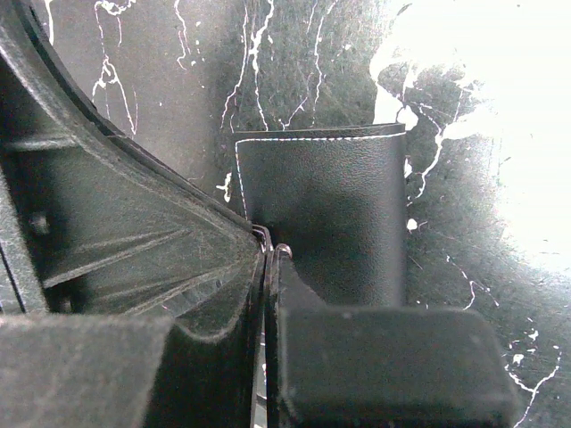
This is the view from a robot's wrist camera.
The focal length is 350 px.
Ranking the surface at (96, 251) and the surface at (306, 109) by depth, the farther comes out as the surface at (306, 109).
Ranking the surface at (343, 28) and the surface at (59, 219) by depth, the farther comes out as the surface at (343, 28).
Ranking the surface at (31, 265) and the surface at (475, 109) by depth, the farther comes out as the surface at (475, 109).
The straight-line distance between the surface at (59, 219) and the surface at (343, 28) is 0.119 metres.
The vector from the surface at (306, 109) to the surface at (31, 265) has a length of 0.112 metres.
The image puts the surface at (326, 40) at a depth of 0.137 metres.
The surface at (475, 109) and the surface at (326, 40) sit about 0.062 metres from each other.
